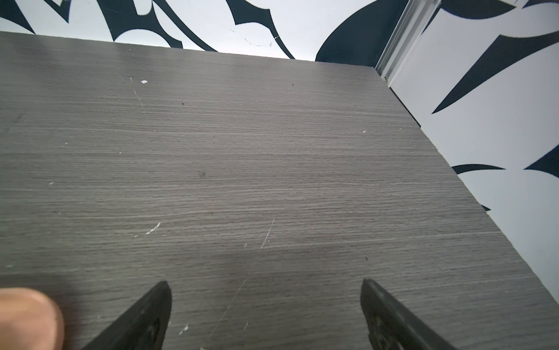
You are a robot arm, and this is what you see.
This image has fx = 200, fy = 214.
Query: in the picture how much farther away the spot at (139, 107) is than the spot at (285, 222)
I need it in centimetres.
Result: About 6.7 cm.
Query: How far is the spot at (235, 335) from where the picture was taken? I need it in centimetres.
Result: About 12.5 cm.
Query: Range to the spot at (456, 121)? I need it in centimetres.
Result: About 30.5 cm.
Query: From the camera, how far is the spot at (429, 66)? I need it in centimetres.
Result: About 35.0 cm.
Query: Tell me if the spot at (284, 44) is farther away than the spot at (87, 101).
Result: Yes.
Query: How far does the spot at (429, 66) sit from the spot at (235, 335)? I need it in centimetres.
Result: About 47.5 cm.
